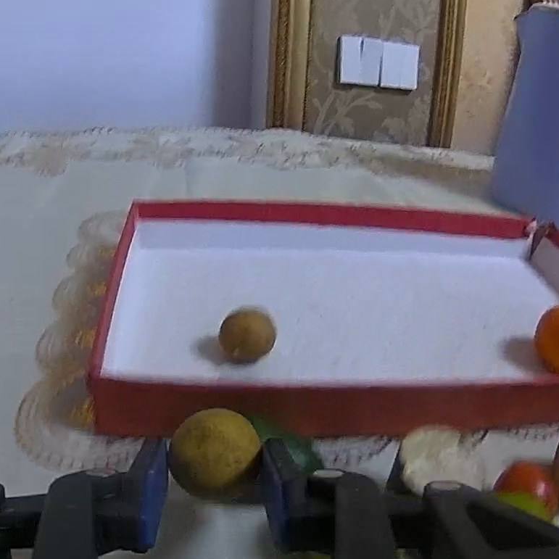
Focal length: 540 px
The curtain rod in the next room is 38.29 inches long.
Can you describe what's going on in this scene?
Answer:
A gripper with dark fingers is at a round yellow-brown item in front of a shallow red-rimmed box on a table with a pale, embroidered cloth. Inside the box are a small brownish round item and an orange one, and more colorful produce-like items sit in front of it. Behind the table are a pale wall and a patterned panel with gold trim and white switches.
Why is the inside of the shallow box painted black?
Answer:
It isn't black; the inside is white.
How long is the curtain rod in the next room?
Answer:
38.29 inches
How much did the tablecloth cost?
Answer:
The photo can't show that.
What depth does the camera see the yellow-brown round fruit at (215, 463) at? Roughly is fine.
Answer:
It's 14 cm away.
